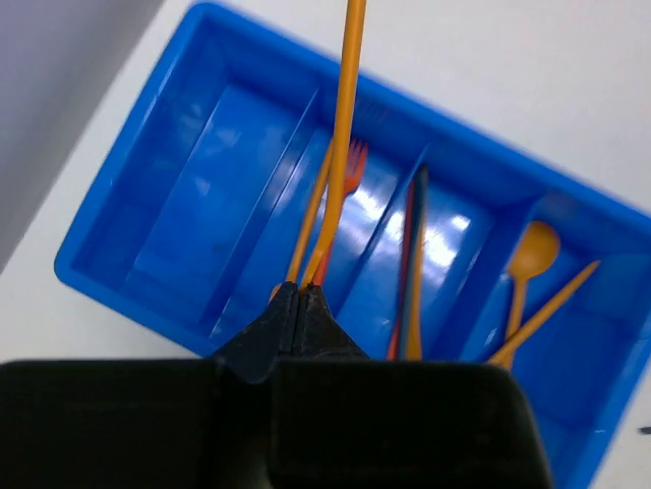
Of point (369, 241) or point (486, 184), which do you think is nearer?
point (486, 184)

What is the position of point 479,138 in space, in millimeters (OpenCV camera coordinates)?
(97, -66, 238)

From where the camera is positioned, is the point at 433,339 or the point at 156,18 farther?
the point at 156,18

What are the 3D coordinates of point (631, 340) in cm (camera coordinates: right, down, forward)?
(19.1, 5.6, 24.1)

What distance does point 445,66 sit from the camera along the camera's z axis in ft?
1.07

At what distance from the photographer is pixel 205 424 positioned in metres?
0.04

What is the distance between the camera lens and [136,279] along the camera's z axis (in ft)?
1.01

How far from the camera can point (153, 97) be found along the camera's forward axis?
244mm

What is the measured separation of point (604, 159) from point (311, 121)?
241 mm

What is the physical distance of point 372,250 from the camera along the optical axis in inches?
12.24

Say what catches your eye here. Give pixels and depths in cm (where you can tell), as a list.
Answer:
- dark stick [417,234]: 30.6 cm
- orange spoon [531,254]: 30.3 cm
- orange fork [351,168]
- blue tray [204,214]: 32.0 cm

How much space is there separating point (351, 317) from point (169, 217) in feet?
0.54

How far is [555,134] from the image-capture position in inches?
12.71

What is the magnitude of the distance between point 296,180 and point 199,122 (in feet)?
0.29

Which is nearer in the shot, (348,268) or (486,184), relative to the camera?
(486,184)

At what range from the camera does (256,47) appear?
10.10 inches

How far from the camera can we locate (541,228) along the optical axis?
11.80 inches

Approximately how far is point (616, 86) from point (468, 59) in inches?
4.86
